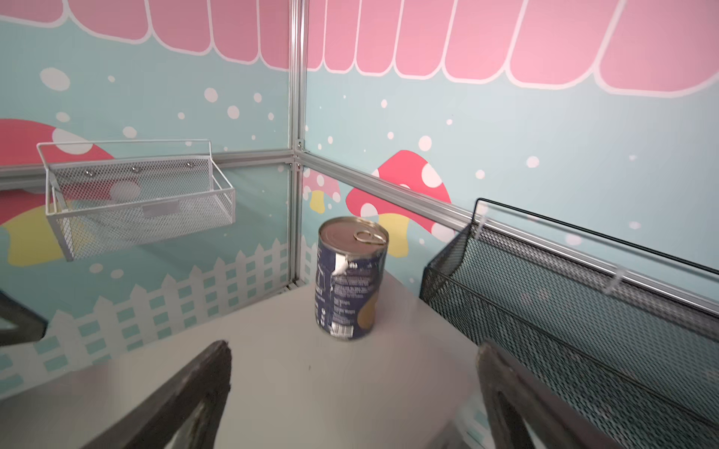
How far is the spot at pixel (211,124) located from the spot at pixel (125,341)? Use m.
0.54m.
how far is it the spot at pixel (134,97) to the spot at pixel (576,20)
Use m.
0.72m.
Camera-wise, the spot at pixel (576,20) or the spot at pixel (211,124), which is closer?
The spot at pixel (576,20).
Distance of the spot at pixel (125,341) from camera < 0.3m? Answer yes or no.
No.
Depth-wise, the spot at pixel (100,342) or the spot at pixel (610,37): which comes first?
The spot at pixel (610,37).
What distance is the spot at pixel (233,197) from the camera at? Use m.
0.51m.
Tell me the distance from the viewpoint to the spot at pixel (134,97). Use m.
0.48m.
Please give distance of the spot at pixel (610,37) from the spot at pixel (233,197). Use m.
0.62m.
